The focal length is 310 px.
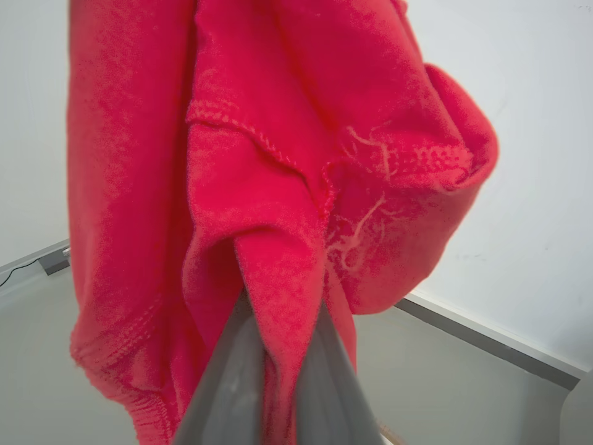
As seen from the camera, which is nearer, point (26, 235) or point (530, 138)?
point (530, 138)

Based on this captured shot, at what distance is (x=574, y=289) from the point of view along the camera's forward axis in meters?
0.474

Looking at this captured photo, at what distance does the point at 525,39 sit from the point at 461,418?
2.013ft

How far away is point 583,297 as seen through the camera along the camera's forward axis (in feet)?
1.539

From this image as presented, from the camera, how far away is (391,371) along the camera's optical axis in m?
0.592

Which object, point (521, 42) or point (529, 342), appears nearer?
point (521, 42)

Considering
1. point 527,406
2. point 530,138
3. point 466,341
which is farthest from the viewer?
point 466,341

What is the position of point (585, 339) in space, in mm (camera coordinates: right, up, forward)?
(498, -200, 485)

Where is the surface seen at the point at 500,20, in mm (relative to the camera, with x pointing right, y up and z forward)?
(285, 282, 428)

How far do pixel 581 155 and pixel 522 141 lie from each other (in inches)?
3.02

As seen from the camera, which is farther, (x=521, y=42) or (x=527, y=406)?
(x=527, y=406)

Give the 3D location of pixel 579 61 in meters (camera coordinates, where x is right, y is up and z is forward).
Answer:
(0.370, 0.211, 0.390)

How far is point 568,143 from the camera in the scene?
1.394ft

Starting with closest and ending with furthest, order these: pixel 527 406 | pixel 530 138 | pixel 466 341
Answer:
pixel 530 138 → pixel 527 406 → pixel 466 341

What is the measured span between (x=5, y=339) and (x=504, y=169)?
3.319ft

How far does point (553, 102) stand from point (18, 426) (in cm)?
95.5

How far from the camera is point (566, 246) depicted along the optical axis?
0.464m

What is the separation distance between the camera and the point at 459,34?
46.4 cm

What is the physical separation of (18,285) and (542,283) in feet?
3.802

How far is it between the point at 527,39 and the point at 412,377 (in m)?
0.591

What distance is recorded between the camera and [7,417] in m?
0.440

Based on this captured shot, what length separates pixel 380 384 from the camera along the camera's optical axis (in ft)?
1.867

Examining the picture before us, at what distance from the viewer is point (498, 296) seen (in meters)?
0.558
